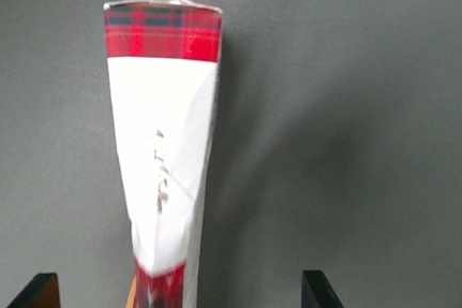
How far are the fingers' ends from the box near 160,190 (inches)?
1.5 in

